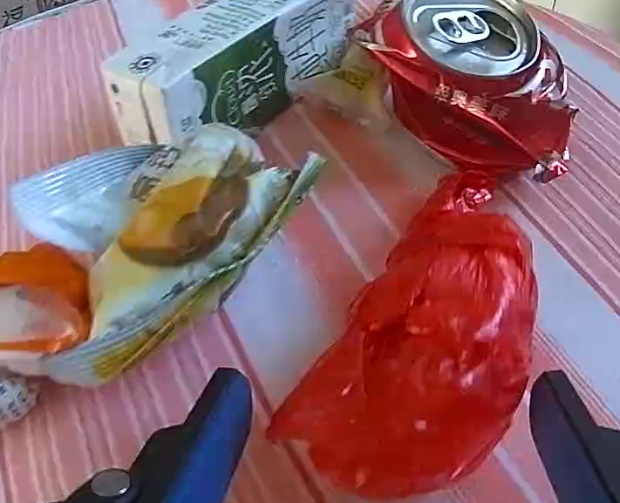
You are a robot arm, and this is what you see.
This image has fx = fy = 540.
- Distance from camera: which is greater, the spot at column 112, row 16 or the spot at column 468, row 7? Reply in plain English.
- The spot at column 112, row 16 sits farther back.
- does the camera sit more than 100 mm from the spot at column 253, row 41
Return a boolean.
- True
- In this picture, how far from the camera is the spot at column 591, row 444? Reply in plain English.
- The camera is 81 mm from the spot at column 591, row 444.
